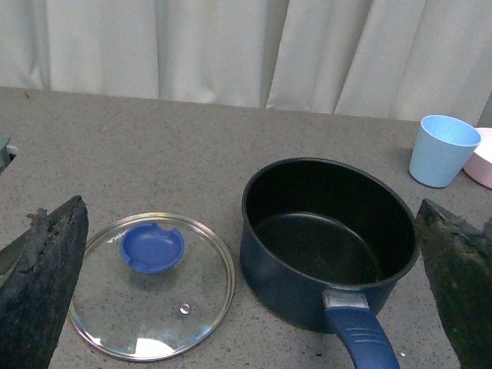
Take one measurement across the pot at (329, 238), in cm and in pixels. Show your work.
Actual span ≈ 17.7 cm
Opposite edges: (312, 330), (341, 163)
Span in pixels = √((341 - 312)² + (330 - 163)²) = 169 px
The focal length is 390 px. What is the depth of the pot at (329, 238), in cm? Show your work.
Depth = focal length × actual span / span in pixels = 390 × 17.7 / 169 = 40.8 cm
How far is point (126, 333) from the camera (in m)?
0.351
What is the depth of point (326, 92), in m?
0.698
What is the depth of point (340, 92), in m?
0.696
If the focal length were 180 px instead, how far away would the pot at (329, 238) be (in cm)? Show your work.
Depth = focal length × actual span / span in pixels = 180 × 17.7 / 169 = 18.9 cm
